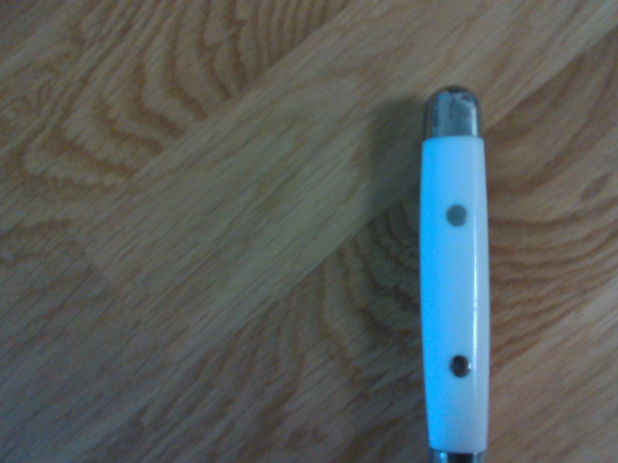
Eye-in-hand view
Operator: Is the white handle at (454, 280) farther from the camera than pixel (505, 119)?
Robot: Nope.
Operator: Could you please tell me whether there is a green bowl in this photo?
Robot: No, there isn't one.
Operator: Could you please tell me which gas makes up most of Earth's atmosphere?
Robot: Nitrogen.
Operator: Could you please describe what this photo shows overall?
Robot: A white handle with a metal cap and two metal rivets lies on a wood-grain surface. It is on the right side of the view and continues past the bottom edge, so the rest of the item can't be seen. The remainder of the surface looks empty.
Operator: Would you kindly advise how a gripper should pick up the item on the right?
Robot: Close the gripper gently across its narrow sides, taking care because the other end is out of view and might be sharp.
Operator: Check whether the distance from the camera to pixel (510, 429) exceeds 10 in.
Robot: Nope.
